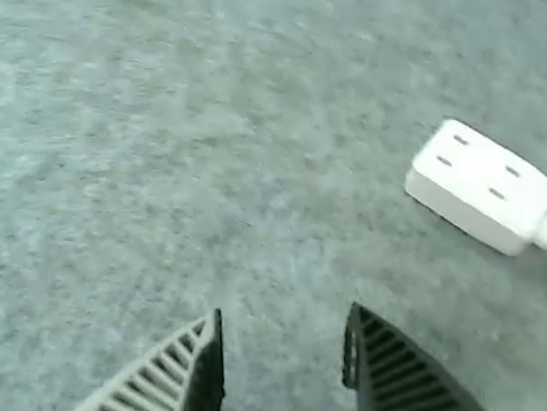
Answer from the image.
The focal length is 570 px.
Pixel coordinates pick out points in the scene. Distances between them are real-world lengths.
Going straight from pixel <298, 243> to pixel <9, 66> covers fourteen centimetres.
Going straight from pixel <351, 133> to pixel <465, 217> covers six centimetres.
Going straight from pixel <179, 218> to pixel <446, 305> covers ten centimetres.
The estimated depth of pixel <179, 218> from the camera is twenty-one centimetres.
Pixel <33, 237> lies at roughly twenty centimetres from the camera.
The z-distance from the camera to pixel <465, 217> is twenty-one centimetres.
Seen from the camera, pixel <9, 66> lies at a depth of twenty-four centimetres.
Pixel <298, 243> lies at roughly twenty-one centimetres from the camera.
